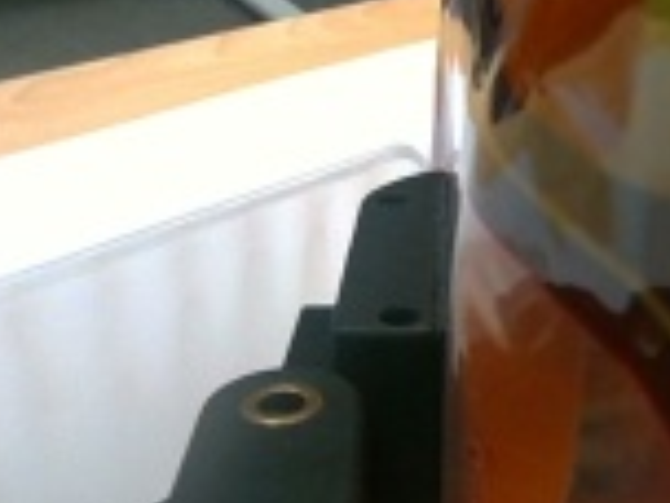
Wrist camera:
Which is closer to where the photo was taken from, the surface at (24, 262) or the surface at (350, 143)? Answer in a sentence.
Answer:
Depth-wise, of the surface at (24, 262) and the surface at (350, 143), the nearer is the surface at (24, 262).
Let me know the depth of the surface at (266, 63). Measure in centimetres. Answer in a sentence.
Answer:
The camera sees the surface at (266, 63) at a depth of 43.6 cm.
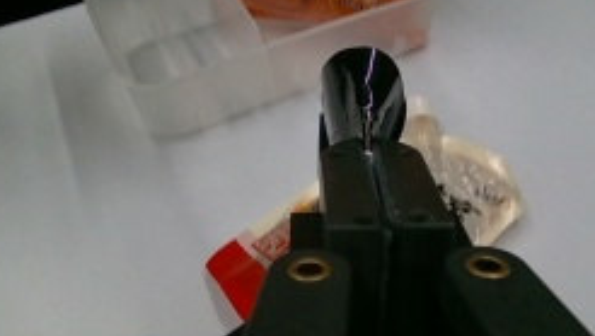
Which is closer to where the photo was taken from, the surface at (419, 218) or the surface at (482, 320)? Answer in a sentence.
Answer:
Depth-wise, of the surface at (419, 218) and the surface at (482, 320), the nearer is the surface at (482, 320).
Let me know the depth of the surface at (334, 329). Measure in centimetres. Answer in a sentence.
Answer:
The camera sees the surface at (334, 329) at a depth of 5.9 cm.
